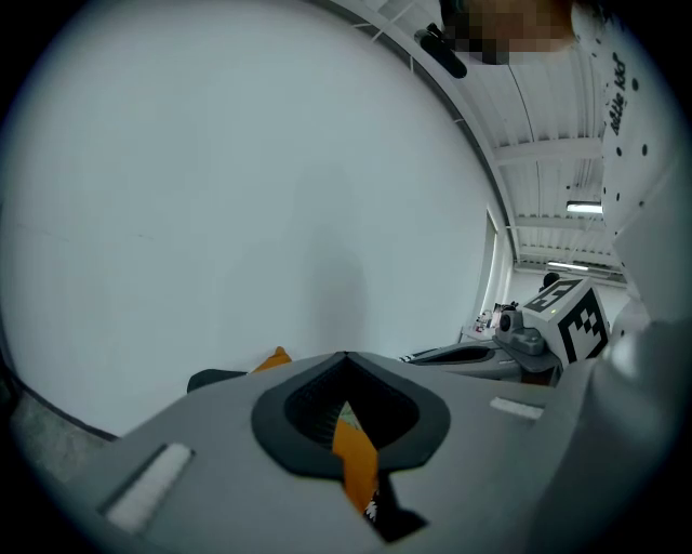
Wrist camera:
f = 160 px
How far into the scene is the spot at (363,325), counting from the camera (centimeters)? Round it. Number only. -> 69
Which sits in front relative to the camera, the spot at (434,288) or the spot at (373,343)? -> spot at (373,343)
The spot at (402,234) — depth (centimeters)? Round it. Number only. -> 75
Range to the spot at (306,279) (centimeters)? Round it. Number only. -> 53
Estimate the distance that separates the spot at (402,234) and the spot at (363,325). Give it in centimeters. Round it. Number only. -> 46
Let me know the depth of the spot at (382,144). Give it in centimeters. Round it. Number only. -> 63
Estimate the camera's range to the spot at (311,159). Give it in centimeters. Round it. Number only. -> 48
